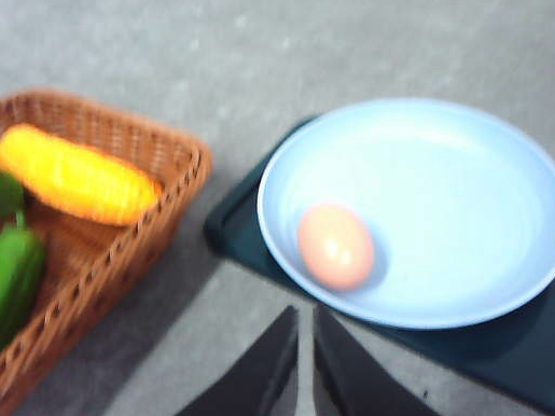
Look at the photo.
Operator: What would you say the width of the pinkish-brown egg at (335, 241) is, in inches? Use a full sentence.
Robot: A gripper closing on the pinkish-brown egg at (335, 241) needs an opening of about 1.7 in.
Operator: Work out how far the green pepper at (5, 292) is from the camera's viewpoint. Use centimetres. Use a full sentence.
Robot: The green pepper at (5, 292) sits 26.9 cm from the camera.
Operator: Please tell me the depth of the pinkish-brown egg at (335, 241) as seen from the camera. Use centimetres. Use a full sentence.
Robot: The camera sees the pinkish-brown egg at (335, 241) at a depth of 28.2 cm.
